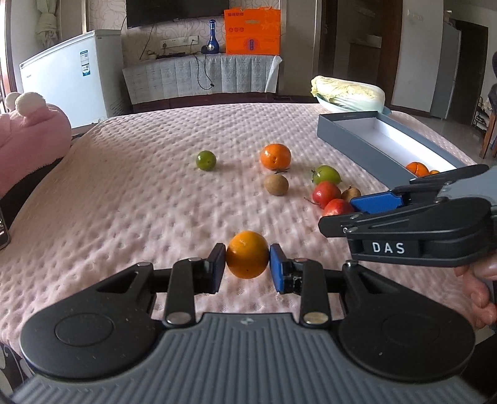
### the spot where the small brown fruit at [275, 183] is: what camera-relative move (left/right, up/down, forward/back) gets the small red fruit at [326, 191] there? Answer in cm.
Left 5.2 cm, up 1.0 cm, forward 2.4 cm

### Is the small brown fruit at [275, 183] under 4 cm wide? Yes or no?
Yes

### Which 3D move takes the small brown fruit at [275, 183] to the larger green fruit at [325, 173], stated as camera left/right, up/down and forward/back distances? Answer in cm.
Right 6.3 cm, up 1.3 cm, forward 1.0 cm

